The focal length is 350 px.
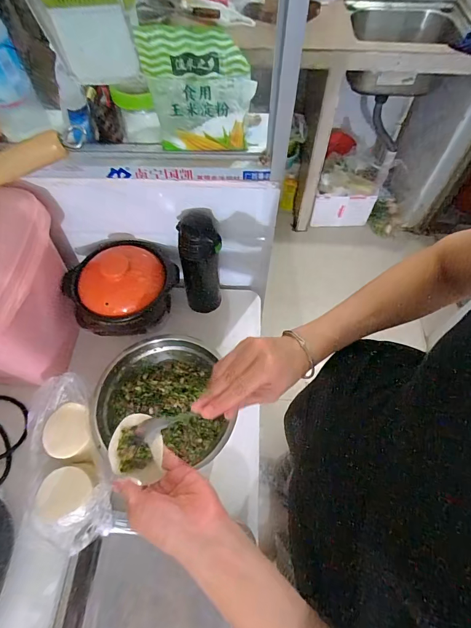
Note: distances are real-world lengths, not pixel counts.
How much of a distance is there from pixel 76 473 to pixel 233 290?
0.434 m

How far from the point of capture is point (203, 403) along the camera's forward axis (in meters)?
0.361

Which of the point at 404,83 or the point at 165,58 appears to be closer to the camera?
the point at 165,58

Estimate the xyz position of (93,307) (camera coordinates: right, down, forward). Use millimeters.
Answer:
(-230, -10, 561)

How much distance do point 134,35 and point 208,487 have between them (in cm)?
49.1

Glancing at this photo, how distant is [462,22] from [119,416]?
175.5cm

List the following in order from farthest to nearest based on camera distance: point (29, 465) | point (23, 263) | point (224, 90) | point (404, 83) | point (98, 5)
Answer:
point (404, 83) → point (29, 465) → point (23, 263) → point (224, 90) → point (98, 5)

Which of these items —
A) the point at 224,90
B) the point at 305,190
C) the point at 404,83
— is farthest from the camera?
the point at 305,190

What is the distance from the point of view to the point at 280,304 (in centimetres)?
187.3

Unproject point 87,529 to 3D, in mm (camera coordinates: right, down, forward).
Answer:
(-205, 299, 480)

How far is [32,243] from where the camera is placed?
1.626 feet

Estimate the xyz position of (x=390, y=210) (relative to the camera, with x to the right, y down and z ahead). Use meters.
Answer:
(0.770, -0.516, 1.725)

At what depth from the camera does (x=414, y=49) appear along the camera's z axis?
1.114 metres

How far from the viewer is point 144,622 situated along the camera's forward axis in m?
0.475

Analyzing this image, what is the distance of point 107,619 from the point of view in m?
0.472

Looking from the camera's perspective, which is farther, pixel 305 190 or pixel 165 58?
pixel 305 190

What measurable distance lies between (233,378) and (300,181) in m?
1.589

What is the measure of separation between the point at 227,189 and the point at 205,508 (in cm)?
42.6

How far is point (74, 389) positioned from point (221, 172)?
0.408 m

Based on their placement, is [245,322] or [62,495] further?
[245,322]

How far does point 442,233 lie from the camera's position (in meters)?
1.784

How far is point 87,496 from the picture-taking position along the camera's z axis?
48.2 centimetres

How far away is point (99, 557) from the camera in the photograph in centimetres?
49.8
